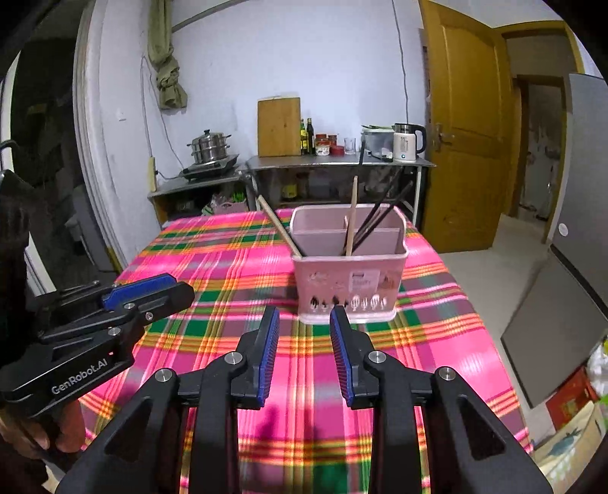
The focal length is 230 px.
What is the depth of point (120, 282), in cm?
44.0
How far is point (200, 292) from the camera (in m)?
0.404
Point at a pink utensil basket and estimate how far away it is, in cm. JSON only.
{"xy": [364, 282], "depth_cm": 29.0}
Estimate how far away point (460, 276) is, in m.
1.404
